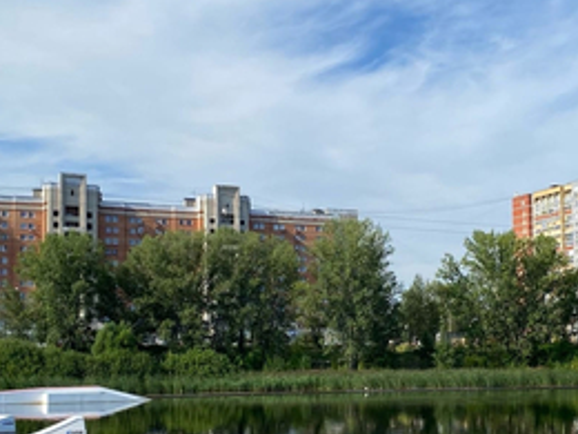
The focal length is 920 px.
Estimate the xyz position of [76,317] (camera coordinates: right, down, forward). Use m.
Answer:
(-17.13, 8.20, 75.26)

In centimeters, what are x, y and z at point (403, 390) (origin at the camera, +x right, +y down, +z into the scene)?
(838, 1272, 6636)

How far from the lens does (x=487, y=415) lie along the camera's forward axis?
1621 inches

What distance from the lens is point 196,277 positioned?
77.6m

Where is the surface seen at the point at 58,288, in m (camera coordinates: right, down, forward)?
(-18.54, 5.86, 75.37)

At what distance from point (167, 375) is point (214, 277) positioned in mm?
11739

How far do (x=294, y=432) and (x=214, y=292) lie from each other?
4456 centimetres

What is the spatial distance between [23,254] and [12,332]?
6974 mm

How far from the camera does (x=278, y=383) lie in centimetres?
6707

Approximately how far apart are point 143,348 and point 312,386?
16484 millimetres

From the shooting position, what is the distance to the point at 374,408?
47.8 m

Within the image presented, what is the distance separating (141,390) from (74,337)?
13.0 m

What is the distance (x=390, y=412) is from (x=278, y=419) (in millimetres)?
7091

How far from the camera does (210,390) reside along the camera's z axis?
209 feet

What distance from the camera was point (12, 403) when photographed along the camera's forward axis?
47.5m

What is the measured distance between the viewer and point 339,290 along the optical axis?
78.4 metres

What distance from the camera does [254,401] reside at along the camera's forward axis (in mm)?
55356

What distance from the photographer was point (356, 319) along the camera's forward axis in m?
77.6
